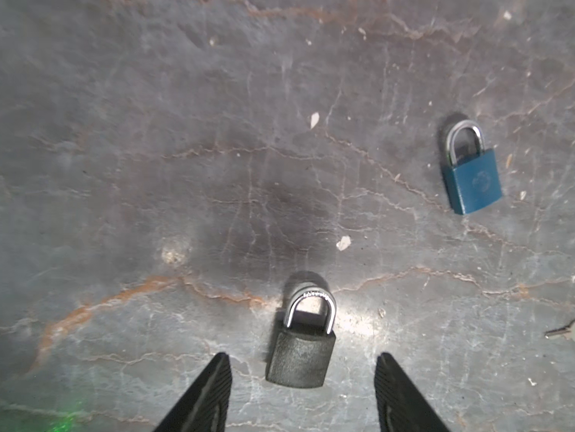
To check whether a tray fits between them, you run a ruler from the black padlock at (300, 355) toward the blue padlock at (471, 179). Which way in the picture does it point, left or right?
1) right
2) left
1)
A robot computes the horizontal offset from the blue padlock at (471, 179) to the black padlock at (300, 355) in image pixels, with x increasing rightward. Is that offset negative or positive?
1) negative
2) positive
1)
